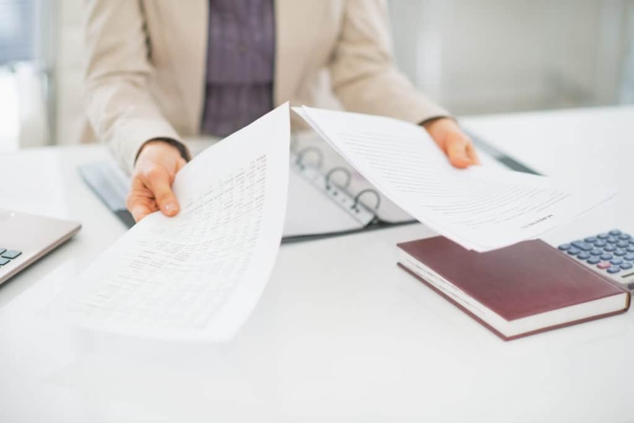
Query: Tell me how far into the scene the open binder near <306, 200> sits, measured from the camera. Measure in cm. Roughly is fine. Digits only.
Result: 126
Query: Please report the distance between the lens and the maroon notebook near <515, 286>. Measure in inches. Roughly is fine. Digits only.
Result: 40
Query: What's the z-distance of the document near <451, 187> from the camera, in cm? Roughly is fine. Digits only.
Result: 113
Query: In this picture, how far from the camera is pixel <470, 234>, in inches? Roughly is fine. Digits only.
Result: 39
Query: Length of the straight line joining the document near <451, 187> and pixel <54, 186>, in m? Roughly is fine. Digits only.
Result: 0.51
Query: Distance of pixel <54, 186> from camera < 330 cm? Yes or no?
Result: Yes
